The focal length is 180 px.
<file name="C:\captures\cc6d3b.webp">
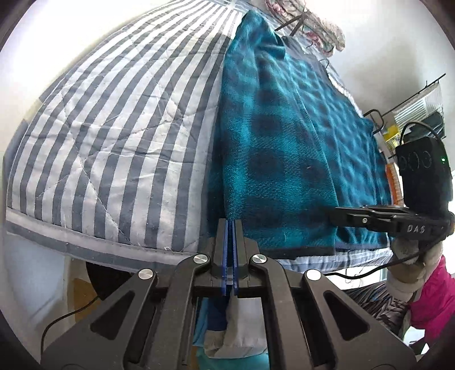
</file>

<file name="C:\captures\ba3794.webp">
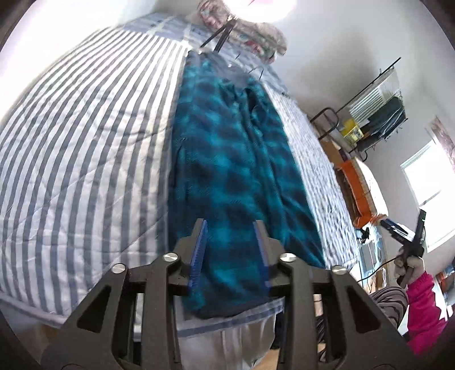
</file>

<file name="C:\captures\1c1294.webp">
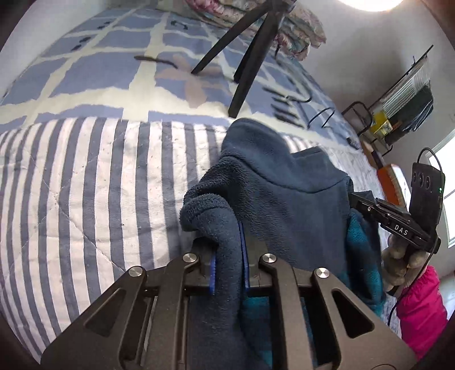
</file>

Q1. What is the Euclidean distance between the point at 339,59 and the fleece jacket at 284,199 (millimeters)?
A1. 1933 mm

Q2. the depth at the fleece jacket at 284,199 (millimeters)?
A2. 159 mm

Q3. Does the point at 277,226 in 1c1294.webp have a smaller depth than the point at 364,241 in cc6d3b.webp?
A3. yes

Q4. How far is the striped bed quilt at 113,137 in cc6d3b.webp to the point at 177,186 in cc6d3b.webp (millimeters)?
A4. 76 mm

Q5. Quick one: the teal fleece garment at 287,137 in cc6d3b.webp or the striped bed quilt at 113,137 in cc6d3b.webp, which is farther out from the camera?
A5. the teal fleece garment

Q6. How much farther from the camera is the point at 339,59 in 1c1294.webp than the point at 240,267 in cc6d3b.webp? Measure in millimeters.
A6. 1085 mm

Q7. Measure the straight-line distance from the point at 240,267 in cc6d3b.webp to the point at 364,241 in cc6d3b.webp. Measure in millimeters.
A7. 318 mm

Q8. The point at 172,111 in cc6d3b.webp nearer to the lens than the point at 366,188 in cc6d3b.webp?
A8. yes

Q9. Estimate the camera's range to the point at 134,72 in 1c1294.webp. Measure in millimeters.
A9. 188 mm

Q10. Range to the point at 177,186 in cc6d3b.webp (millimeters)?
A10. 150 mm

